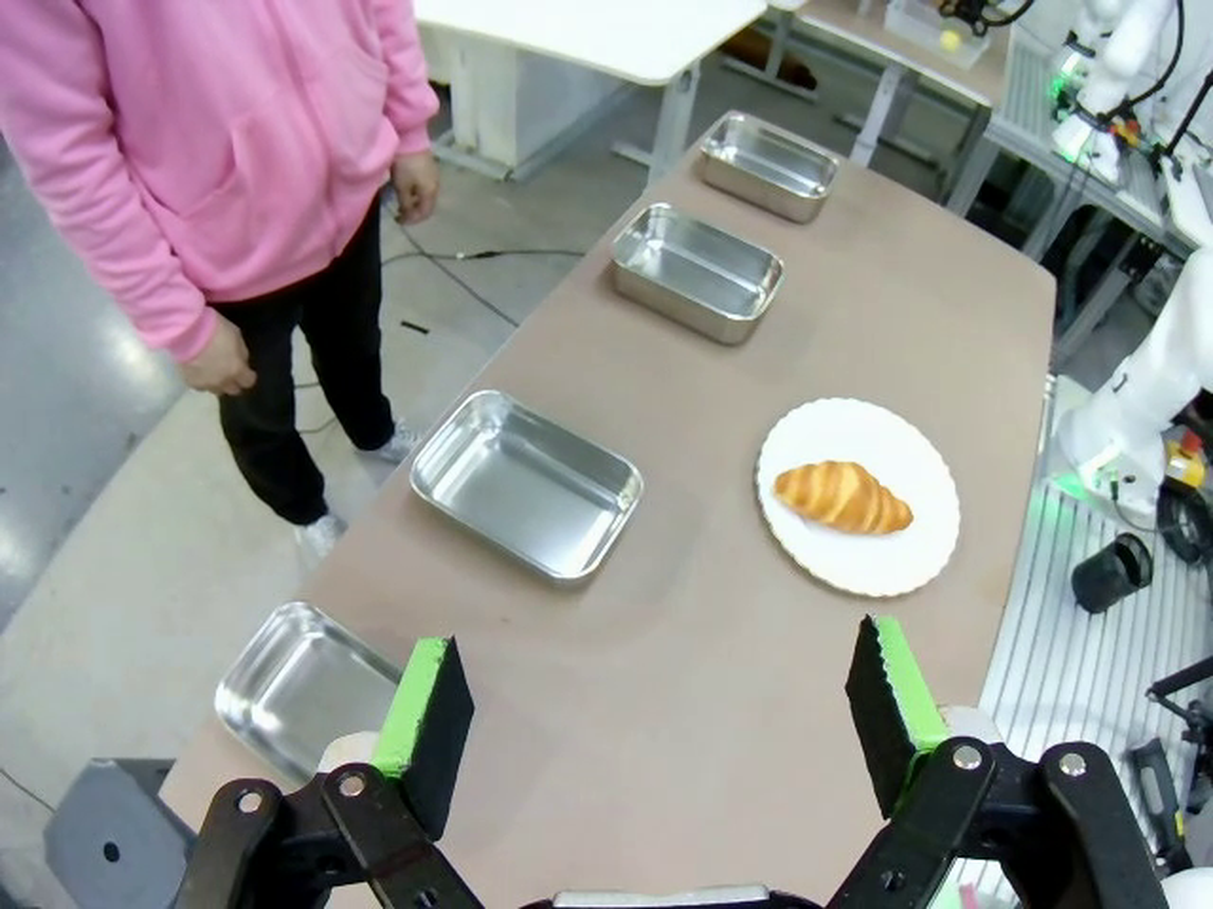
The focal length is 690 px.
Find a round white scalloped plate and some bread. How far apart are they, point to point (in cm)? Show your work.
Round white scalloped plate: at (865, 434), depth ≈ 69.9 cm
Bread: at (836, 493), depth ≈ 62.5 cm
Gap across the image ≈ 8.3 cm
Depth gap = 69.9 − 62.5 = 7.4 cm
Straight-line distance = √(gap across the image² + depth gap²) = √(8.3² + 7.4²) = 11.1 cm
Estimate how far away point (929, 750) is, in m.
0.10
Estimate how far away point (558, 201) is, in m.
2.13
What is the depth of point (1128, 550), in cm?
74.2
